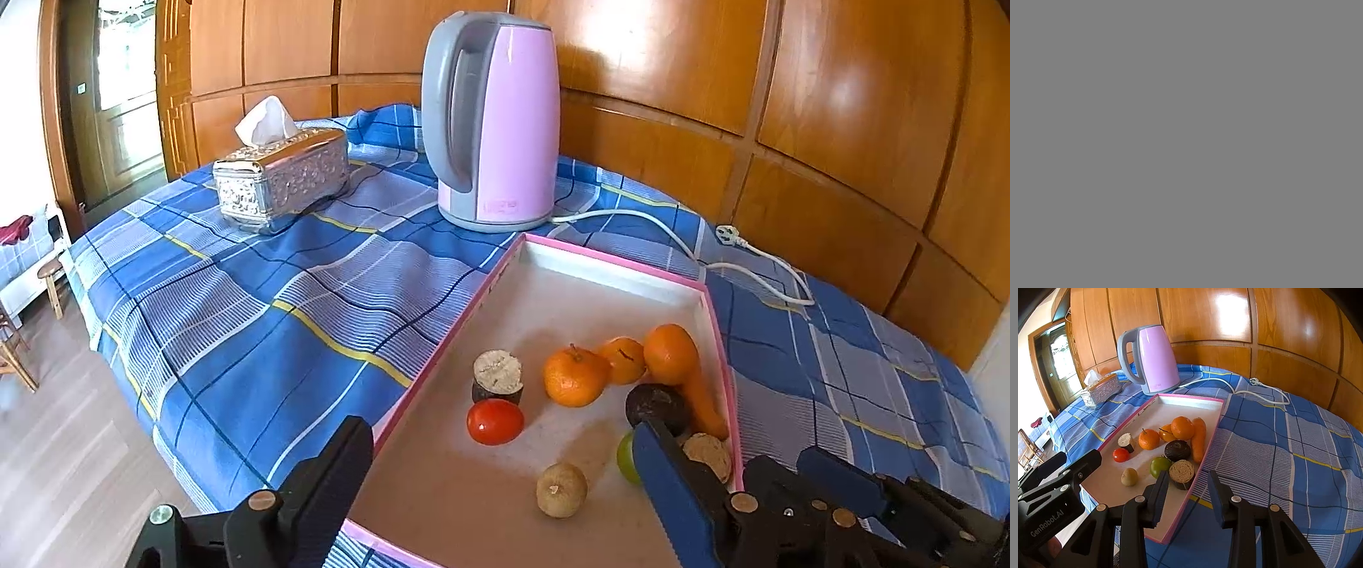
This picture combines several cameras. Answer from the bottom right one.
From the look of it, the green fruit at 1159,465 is 17.9 centimetres from the camera.
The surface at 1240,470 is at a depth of 19.3 centimetres.
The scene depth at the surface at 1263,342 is 32.2 centimetres.
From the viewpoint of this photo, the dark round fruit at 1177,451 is 20.4 centimetres away.
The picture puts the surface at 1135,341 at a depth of 29.5 centimetres.
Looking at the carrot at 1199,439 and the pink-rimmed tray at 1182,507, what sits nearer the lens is the pink-rimmed tray.
